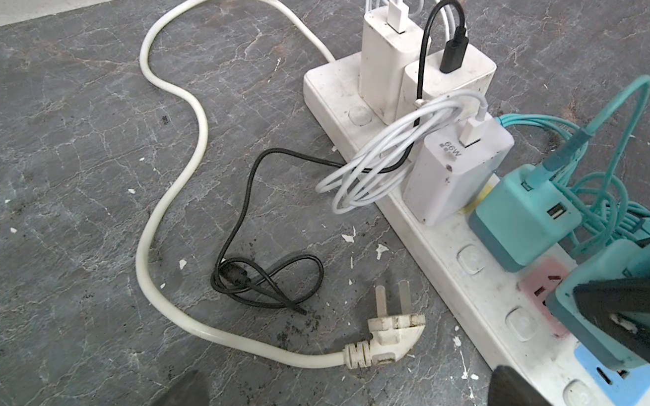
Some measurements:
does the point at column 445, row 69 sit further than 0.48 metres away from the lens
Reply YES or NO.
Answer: NO
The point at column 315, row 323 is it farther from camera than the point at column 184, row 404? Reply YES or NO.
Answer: YES
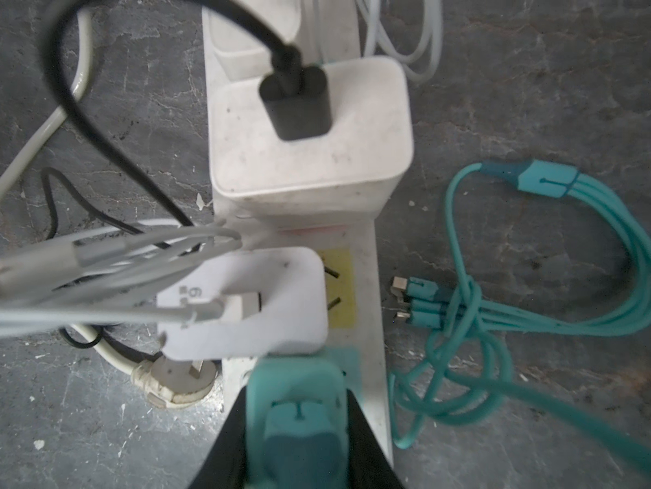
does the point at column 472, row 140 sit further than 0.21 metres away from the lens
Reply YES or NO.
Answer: NO
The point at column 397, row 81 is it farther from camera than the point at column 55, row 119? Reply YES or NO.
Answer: NO
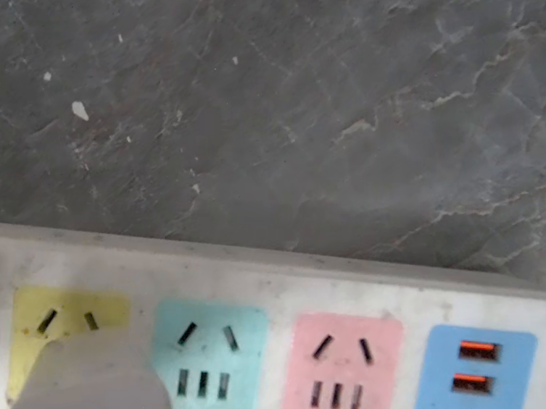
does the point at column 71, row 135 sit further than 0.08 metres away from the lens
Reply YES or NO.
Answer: YES
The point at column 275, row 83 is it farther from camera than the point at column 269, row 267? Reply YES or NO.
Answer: YES
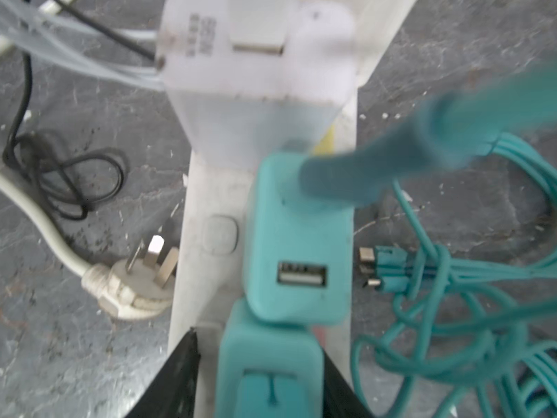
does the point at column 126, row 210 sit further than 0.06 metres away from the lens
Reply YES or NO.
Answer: YES
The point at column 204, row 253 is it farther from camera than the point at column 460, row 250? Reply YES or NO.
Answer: NO
